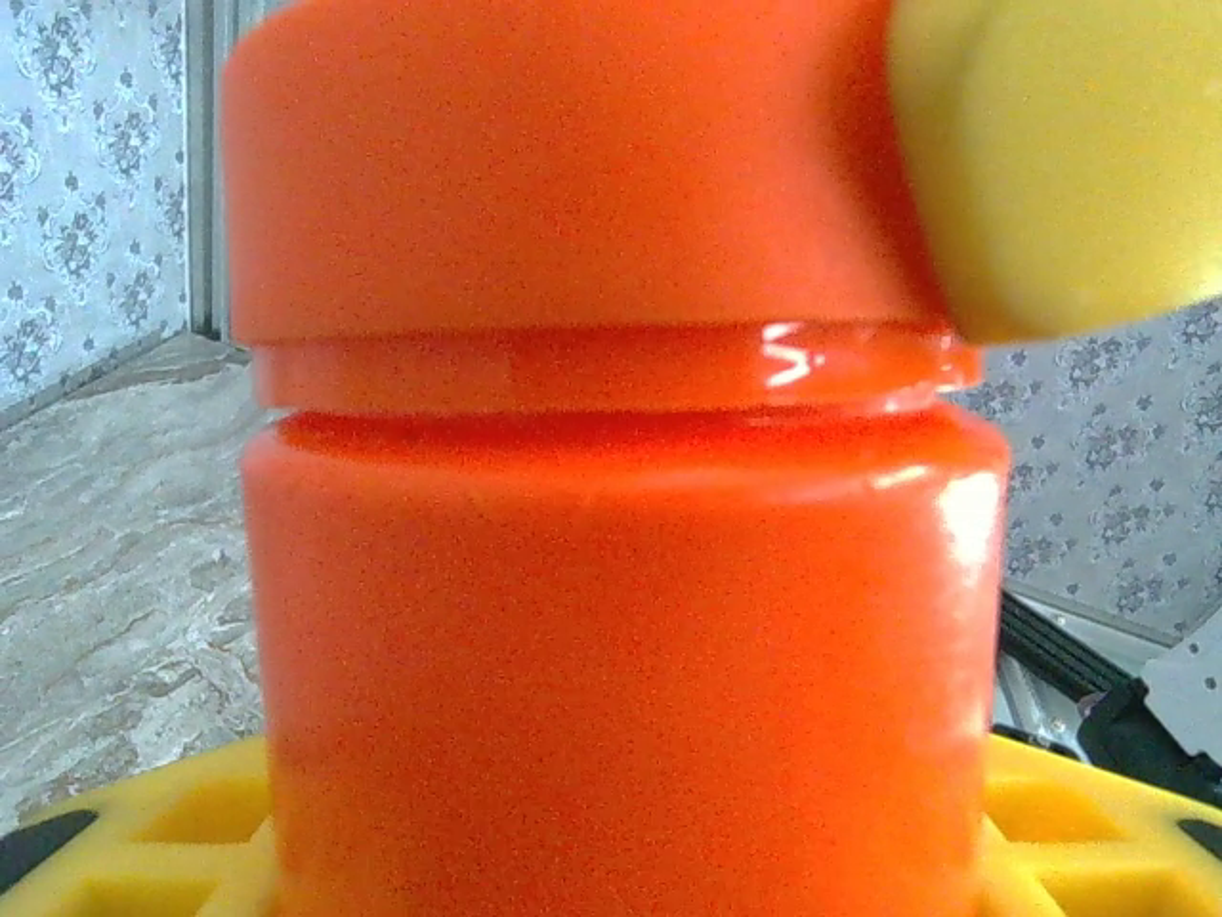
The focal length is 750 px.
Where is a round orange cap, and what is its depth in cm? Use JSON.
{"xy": [447, 163], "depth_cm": 4.1}
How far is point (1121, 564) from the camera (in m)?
0.71
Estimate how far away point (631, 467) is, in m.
0.04
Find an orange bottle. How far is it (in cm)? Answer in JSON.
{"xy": [625, 511], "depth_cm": 4.2}
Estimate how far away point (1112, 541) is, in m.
0.70
